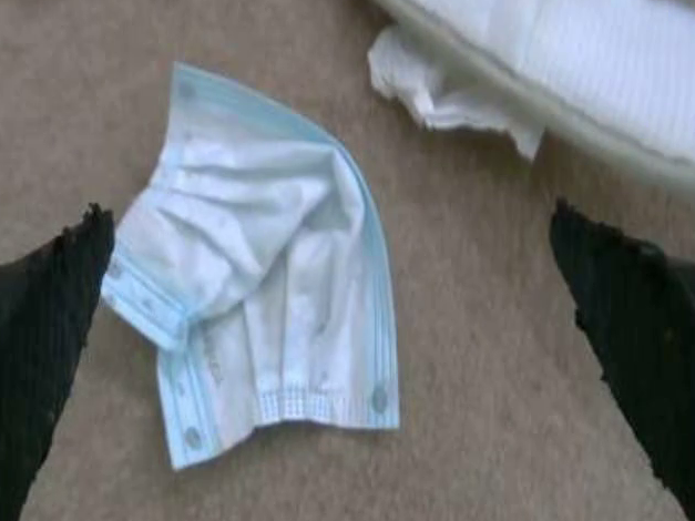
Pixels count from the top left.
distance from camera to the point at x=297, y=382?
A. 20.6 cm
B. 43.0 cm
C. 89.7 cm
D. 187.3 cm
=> A
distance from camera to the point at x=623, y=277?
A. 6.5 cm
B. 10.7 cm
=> B
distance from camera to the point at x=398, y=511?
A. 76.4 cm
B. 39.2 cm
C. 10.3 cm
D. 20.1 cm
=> D
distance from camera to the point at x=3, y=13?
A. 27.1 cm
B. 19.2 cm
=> A
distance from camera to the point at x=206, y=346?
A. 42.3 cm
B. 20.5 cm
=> B
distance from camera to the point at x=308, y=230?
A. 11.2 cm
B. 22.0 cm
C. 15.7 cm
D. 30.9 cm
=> B
